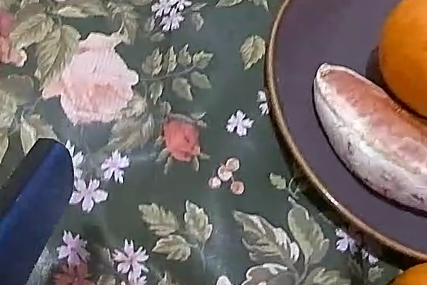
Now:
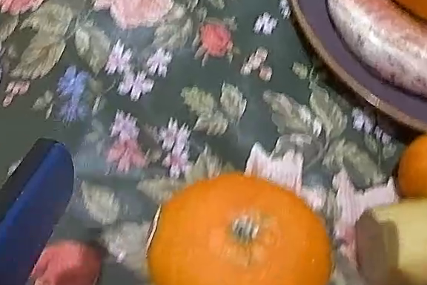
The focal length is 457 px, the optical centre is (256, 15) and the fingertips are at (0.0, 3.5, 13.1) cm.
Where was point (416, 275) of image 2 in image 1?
out of view
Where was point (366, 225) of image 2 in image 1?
out of view
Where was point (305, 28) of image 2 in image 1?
[285, 132]
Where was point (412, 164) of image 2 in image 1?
out of view
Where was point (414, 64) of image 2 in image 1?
[411, 180]
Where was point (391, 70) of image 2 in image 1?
[384, 186]
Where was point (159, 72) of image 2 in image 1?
[114, 179]
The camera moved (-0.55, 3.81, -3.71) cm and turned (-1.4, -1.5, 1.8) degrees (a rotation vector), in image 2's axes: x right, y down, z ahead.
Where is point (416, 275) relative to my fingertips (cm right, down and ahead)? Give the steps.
In image 1: out of view, so can't triangulate
Depth by eye ~ 13.8 cm
Right of the camera ~ 5.8 cm
Down from the camera ~ 9.4 cm
Offset = (right, down, depth) - fingertips = (5.8, 9.4, 13.8) - (0.0, 3.5, 13.1) = (5.8, 5.9, 0.7) cm
Would closing now pinch that exact spot? no
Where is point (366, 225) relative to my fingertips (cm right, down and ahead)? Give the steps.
In image 1: out of view, so can't triangulate
Depth by eye ~ 15.9 cm
Right of the camera ~ 4.3 cm
Down from the camera ~ 8.1 cm
Offset = (right, down, depth) - fingertips = (4.3, 8.1, 15.9) - (0.0, 3.5, 13.1) = (4.3, 4.6, 2.8) cm
Would closing now pinch that exact spot? no
